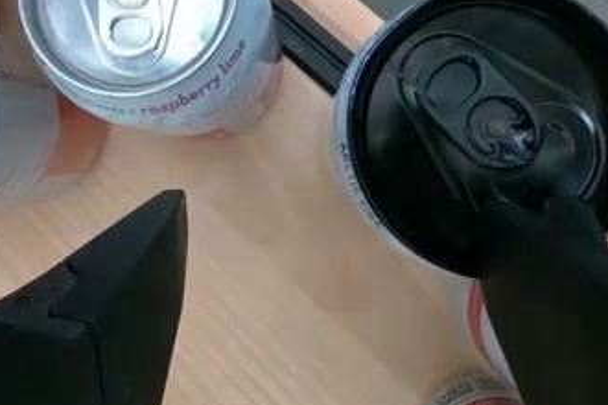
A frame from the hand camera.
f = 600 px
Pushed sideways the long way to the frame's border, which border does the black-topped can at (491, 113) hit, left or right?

left

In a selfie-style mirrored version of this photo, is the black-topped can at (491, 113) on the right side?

no

